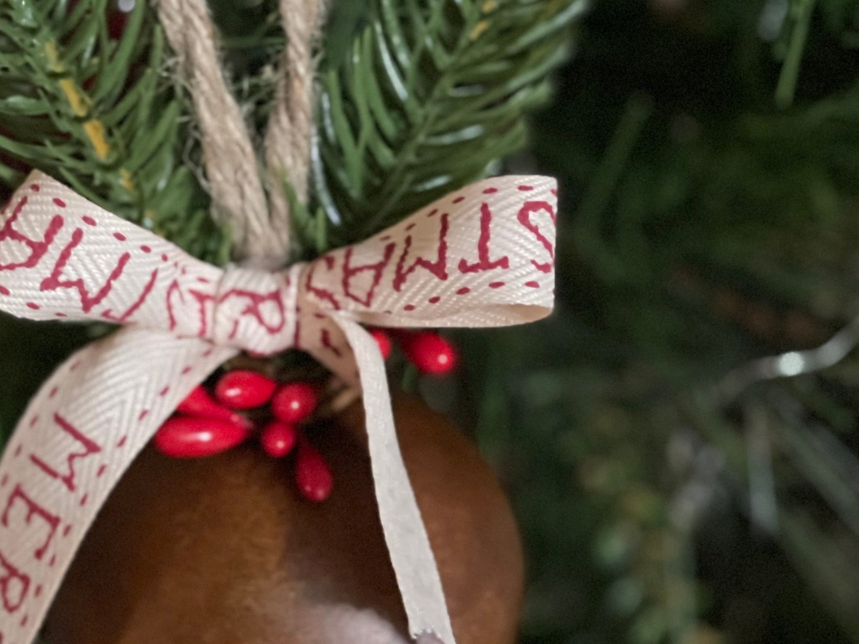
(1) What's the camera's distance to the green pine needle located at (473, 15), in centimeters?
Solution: around 25.1 centimeters
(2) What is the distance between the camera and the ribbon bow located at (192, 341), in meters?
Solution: around 0.251 meters
